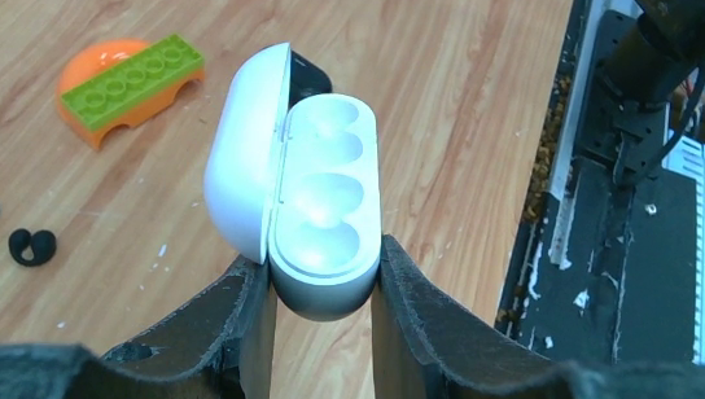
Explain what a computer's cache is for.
A cache keeps frequently used data close at hand so the computer can get to it faster.
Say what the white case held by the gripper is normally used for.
Storing small items, likely earbuds
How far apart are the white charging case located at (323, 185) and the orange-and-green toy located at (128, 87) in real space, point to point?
294 millimeters
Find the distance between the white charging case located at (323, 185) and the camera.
126 millimeters
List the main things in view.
White case, toy piece, black earbud-like item, gripper, table
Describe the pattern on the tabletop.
Light brown wood grain
